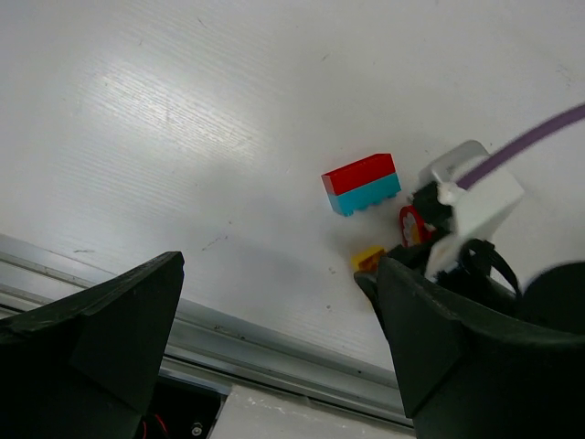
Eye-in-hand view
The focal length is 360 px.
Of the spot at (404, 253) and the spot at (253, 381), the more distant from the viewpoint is the spot at (253, 381).
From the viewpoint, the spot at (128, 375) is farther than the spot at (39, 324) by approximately 0.03 m.
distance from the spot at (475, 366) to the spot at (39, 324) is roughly 0.09 m
